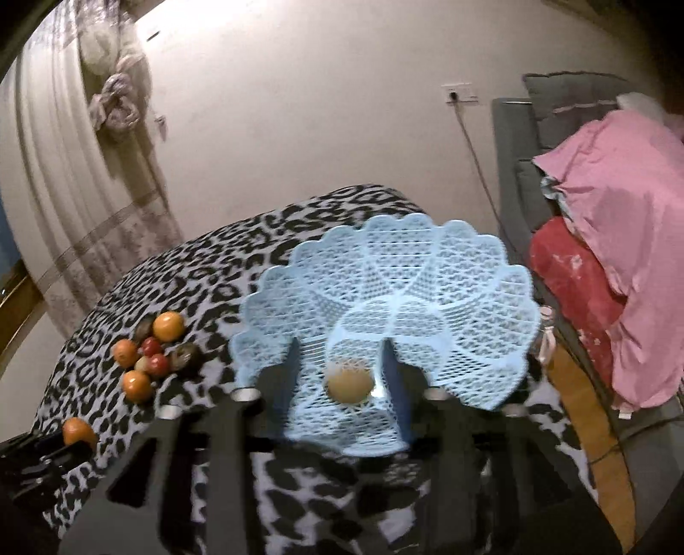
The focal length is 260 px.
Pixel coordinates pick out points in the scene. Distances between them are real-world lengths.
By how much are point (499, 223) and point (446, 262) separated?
51.06 inches

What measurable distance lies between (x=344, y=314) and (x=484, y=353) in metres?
0.134

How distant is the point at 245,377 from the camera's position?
0.156 m

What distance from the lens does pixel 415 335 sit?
0.203m

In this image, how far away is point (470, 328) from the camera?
18.4 cm

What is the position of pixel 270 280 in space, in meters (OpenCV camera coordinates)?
(-0.062, 0.000, 0.233)

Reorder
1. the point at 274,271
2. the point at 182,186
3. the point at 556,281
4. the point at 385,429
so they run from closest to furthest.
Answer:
the point at 385,429
the point at 274,271
the point at 556,281
the point at 182,186

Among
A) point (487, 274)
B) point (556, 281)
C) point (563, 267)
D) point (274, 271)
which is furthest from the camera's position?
point (556, 281)

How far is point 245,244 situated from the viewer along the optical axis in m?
0.444

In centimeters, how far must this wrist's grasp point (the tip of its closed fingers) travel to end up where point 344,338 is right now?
9.6

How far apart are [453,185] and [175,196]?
1.420 metres

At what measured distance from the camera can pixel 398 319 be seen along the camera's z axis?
223mm

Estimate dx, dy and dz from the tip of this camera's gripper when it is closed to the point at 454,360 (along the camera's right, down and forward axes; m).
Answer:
(0.084, 0.023, 0.044)

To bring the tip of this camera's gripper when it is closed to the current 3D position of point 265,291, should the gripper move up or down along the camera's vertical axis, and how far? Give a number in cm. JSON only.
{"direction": "up", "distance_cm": 2.6}

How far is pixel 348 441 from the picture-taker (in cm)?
12.2

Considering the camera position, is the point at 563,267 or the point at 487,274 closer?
the point at 487,274

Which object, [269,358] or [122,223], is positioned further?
[122,223]

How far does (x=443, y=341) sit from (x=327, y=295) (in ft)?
0.387

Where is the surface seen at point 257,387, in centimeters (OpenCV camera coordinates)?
(-2.8, 3.7, 8.3)

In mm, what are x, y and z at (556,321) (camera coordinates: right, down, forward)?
(906, 174, 805)

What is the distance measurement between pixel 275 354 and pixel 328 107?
1.090 m

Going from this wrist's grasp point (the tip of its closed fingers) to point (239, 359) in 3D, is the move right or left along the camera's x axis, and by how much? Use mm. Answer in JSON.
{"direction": "left", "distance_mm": 70}

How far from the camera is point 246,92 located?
88.3 centimetres

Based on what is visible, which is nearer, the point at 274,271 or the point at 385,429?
the point at 385,429

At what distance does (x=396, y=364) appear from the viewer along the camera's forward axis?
0.099 m

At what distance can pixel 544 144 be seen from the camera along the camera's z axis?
806mm

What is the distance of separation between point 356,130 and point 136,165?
3.641 feet
